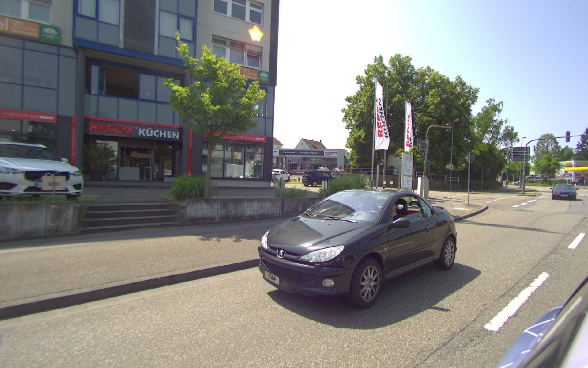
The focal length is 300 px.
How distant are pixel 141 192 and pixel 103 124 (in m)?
5.90

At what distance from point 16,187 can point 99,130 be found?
11805 mm

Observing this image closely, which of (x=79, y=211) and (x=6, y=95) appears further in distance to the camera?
(x=6, y=95)

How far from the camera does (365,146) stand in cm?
4889

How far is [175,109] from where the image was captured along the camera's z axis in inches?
389

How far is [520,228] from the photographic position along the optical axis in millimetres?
9696

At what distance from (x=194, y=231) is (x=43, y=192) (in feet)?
12.4

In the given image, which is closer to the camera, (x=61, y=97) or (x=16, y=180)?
(x=16, y=180)

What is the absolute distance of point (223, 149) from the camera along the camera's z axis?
21.0m

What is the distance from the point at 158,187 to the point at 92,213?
9919mm

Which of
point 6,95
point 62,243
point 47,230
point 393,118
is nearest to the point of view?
point 62,243

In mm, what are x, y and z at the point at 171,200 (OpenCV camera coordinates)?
(-4125, 663, 10601)

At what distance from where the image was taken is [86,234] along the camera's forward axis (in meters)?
7.11

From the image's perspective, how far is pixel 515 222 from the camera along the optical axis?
11.2 meters

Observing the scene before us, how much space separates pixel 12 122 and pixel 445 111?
159 ft

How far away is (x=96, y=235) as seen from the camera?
23.0ft

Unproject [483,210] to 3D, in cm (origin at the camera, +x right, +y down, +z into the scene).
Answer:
(976, 145, 1536)

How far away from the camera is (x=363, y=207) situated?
594 cm

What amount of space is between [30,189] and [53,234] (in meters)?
1.33

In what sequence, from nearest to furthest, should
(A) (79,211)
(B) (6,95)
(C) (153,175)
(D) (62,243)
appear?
(D) (62,243)
(A) (79,211)
(B) (6,95)
(C) (153,175)

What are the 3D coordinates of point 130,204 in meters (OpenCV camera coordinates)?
(-4.64, 0.67, 8.82)

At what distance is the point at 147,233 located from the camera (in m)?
7.42

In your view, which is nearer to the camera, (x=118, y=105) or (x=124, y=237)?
(x=124, y=237)
